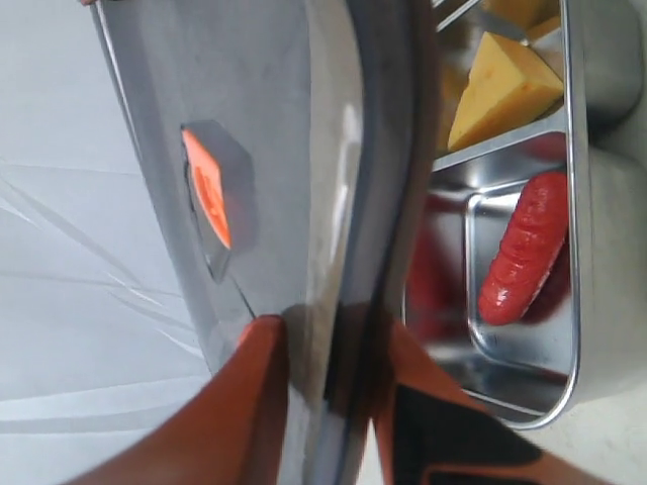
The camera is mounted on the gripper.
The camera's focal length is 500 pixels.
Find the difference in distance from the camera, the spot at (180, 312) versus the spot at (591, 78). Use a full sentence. The depth gap between the spot at (591, 78) and the farther spot at (180, 312) is 41.2 cm.
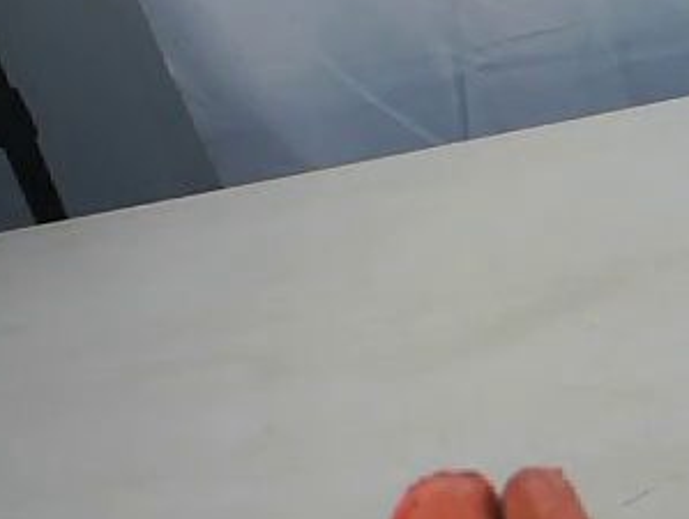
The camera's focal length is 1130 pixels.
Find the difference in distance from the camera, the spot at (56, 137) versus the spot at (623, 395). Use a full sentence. The depth gap between the spot at (623, 395) and the farther spot at (56, 137) is 37.3 cm.
